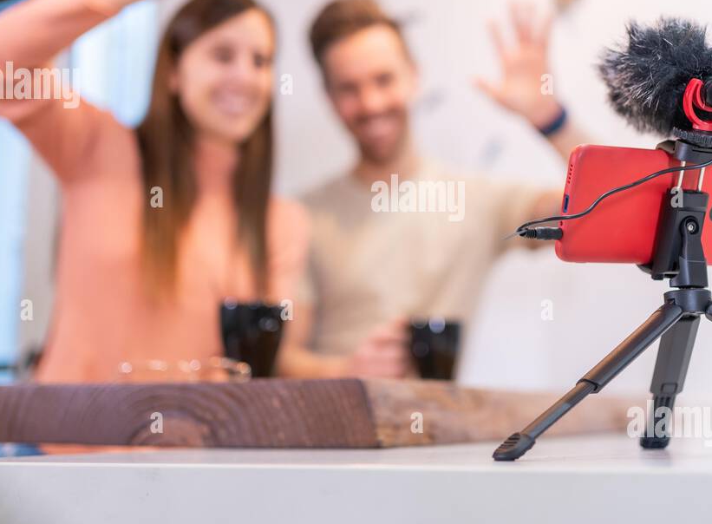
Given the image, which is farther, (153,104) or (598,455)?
(153,104)

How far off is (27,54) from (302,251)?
728 millimetres

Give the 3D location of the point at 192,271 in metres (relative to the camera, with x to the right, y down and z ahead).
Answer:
(-0.36, 0.02, 2.19)

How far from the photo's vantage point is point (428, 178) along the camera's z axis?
6.77 feet

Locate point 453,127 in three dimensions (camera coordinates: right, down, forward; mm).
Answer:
(209, -288, 2063)

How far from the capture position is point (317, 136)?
222 centimetres

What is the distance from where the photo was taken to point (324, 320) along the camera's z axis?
2.11 metres

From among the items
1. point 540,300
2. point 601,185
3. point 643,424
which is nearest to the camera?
point 601,185

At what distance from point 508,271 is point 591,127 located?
1.12 ft

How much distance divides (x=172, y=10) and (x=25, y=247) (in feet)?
2.59

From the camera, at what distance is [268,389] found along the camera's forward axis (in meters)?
0.92

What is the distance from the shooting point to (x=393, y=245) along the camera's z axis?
2085 mm

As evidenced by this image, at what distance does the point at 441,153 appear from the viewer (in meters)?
2.06

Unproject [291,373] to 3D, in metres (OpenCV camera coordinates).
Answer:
(-0.13, 0.23, 2.01)

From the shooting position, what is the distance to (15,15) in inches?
66.6

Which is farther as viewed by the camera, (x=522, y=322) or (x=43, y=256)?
(x=43, y=256)

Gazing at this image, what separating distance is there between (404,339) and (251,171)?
2.14 ft

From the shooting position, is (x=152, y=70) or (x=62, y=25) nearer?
(x=62, y=25)

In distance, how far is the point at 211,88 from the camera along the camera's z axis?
2.14m

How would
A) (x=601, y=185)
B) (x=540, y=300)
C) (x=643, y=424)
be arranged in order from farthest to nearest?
1. (x=540, y=300)
2. (x=643, y=424)
3. (x=601, y=185)

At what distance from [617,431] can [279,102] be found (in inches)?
46.5

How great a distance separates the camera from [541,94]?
1927mm

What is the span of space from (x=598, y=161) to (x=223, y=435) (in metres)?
0.46
